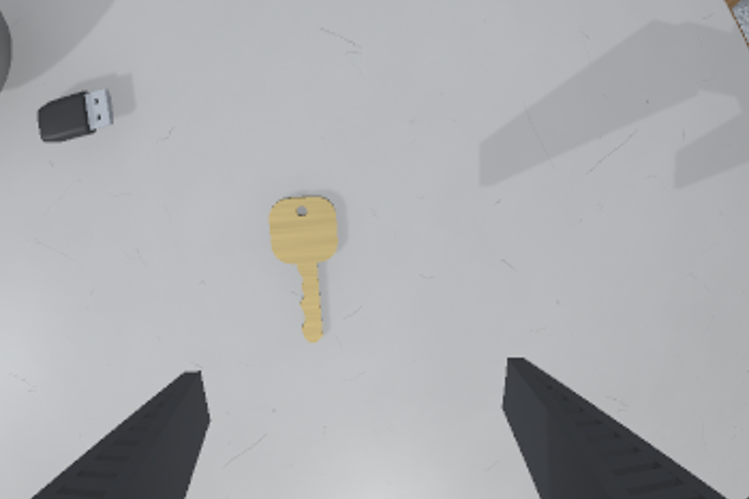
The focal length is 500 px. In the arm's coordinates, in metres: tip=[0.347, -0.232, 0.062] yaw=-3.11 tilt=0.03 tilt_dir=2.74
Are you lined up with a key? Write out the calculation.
Key: at (304, 249)
Where the gripper would land: (345, 289)
Gap right in the image ≈ -0.014 m
Gap up in the image ≈ 0.017 m
Image right, in the arm's axes = (cos(yaw), sin(yaw)) = (cos(-3.11), sin(-3.11)) = (-1.000, -0.032)
Image up, in the arm's axes = (-sin(yaw), cos(yaw)) = (0.032, -1.000)
Move = gap right * image right + gap up * image up = -0.014 * (-1.000, -0.032) + 0.017 * (0.032, -1.000) = (0.015, -0.017) m
New position = tip + move = (0.347, -0.232) + (0.015, -0.017) = (0.362, -0.249) m
Distance to move = sqrt(0.015^2 + (-0.017)^2) = 0.023 m
Lined up (within 0.02 m)? 0.023 >= 0.02, so no
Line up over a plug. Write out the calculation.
Plug: at (75, 116)
Where the gripper would land: (345, 289)
Gap right in the image ≈ -0.098 m
Gap up in the image ≈ 0.077 m
Image right, in the arm's axes = (cos(yaw), sin(yaw)) = (cos(-3.11), sin(-3.11)) = (-1.000, -0.032)
Image up, in the arm's axes = (-sin(yaw), cos(yaw)) = (0.032, -1.000)
Move = gap right * image right + gap up * image up = -0.098 * (-1.000, -0.032) + 0.077 * (0.032, -1.000) = (0.100, -0.074) m
New position = tip + move = (0.347, -0.232) + (0.100, -0.074) = (0.447, -0.306) m
Distance to move = sqrt(0.100^2 + (-0.074)^2) = 0.124 m
Already lined up (within 0.02 m)? 0.124 >= 0.02, so no
